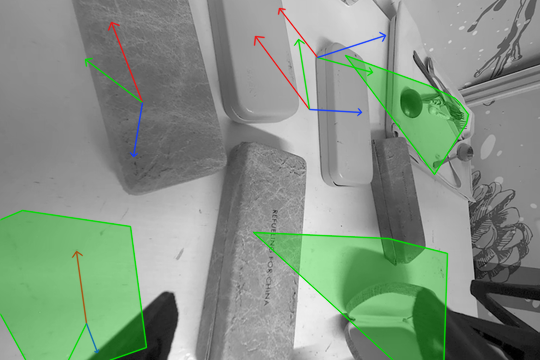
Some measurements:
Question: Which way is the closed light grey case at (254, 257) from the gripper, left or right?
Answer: left

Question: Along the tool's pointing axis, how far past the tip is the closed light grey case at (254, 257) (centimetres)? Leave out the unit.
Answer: 7.3

